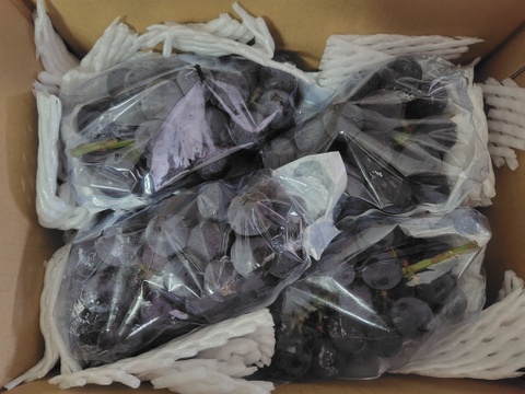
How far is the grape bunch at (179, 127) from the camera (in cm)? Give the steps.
Edge pixels: (62, 141), (297, 101)
Actual size ~ 20.2 cm
Size in the image = sqrt((297 - 62)**2 + (141 - 101)**2) = 238 px
Focal length ~ 350 px
Distance = focal length * actual size / size in the image = 350 * 20.2 / 238 = 29.7 cm
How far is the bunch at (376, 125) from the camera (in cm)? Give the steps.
Edge pixels: (263, 149), (466, 149)
Actual size ~ 17.2 cm
Size in the image = 466 - 263 = 203 px
Distance = focal length * actual size / size in the image = 350 * 17.2 / 203 = 29.7 cm
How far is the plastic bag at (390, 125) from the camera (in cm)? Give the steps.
Edge pixels: (263, 151), (487, 151)
Actual size ~ 19.0 cm
Size in the image = 487 - 263 = 224 px
Distance = focal length * actual size / size in the image = 350 * 19.0 / 224 = 29.7 cm
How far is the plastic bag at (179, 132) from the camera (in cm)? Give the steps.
Edge pixels: (63, 153), (298, 87)
Actual size ~ 20.7 cm
Size in the image = sqrt((298 - 63)**2 + (153 - 87)**2) = 244 px
Distance = focal length * actual size / size in the image = 350 * 20.7 / 244 = 29.7 cm
